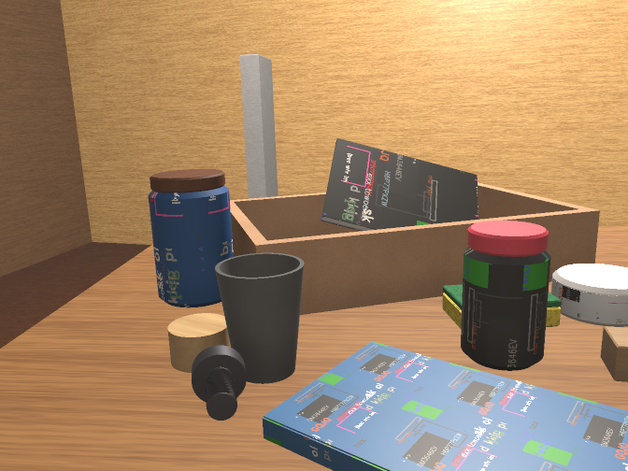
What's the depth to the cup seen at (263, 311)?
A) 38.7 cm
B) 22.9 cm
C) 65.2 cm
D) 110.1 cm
A)
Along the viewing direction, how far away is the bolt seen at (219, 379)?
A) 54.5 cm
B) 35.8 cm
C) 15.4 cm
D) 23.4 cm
B)
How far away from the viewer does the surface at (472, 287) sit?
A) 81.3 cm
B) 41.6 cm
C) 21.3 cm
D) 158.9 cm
B)
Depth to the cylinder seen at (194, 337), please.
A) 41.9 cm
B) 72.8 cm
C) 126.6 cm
A)
